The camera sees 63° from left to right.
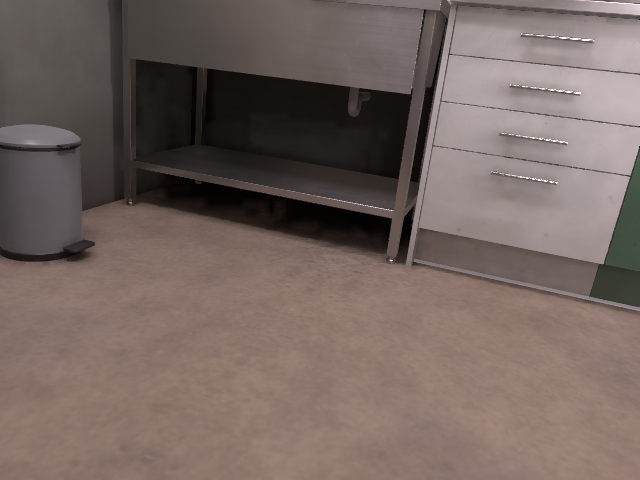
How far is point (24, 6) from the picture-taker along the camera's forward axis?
1.666 m

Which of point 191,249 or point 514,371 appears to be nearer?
point 514,371

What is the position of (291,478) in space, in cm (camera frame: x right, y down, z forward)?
(-4.8, 40.2, 88.4)

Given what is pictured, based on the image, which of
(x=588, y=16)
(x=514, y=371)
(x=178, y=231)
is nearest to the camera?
(x=514, y=371)

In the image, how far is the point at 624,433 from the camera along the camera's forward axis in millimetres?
1103

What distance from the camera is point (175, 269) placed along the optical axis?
5.418 ft

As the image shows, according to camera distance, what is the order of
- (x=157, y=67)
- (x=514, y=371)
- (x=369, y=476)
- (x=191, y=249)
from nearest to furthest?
1. (x=369, y=476)
2. (x=514, y=371)
3. (x=191, y=249)
4. (x=157, y=67)

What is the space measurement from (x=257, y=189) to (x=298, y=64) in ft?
1.591

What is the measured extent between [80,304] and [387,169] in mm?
1494

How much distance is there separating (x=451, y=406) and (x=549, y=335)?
53.6 cm

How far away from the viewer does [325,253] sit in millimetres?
1939

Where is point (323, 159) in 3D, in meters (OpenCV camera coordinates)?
(0.017, -0.386, 2.513)

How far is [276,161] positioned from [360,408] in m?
1.587

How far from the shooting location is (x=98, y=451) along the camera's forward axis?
89.4cm

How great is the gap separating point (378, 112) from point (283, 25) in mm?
719

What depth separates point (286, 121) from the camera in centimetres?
252.3

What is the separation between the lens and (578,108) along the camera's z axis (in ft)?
5.212

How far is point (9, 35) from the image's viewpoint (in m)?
1.637

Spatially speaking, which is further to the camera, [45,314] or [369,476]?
[45,314]

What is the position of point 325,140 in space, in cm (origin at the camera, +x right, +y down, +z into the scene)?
(2.6, -47.1, 248.4)

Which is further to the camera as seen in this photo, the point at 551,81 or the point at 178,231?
the point at 178,231

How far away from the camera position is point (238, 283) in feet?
5.262

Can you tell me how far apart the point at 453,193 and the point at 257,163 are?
965 millimetres
